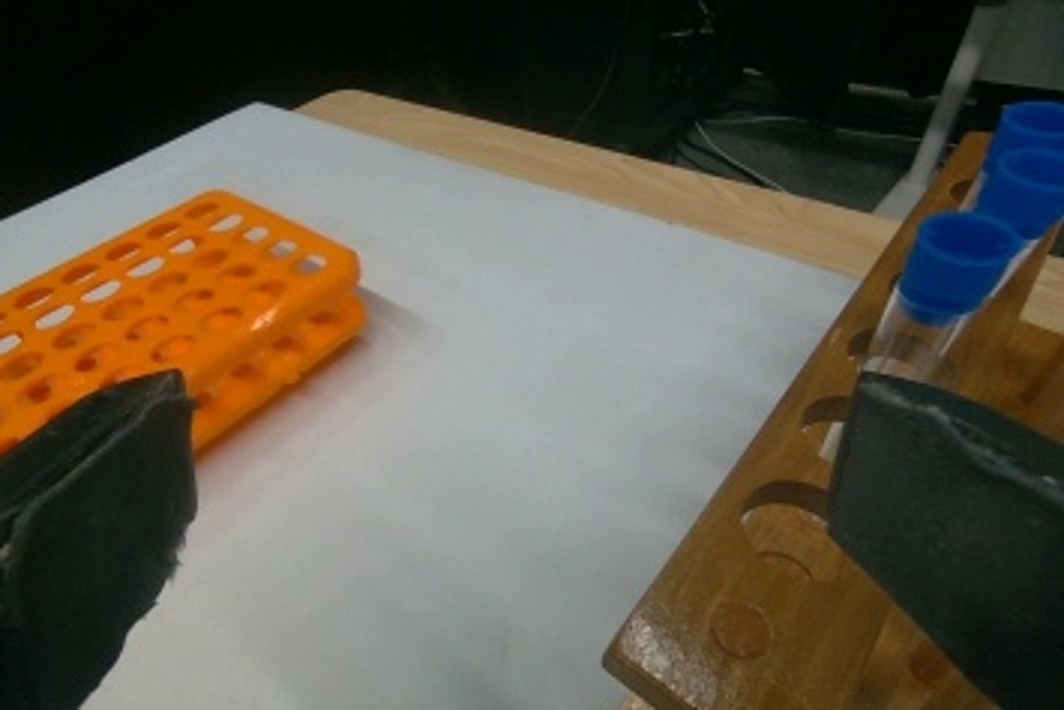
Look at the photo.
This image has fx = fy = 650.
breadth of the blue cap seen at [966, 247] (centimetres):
1.7
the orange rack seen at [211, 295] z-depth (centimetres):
28.3
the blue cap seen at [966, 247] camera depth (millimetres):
128
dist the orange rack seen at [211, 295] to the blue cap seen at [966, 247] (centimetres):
25.7
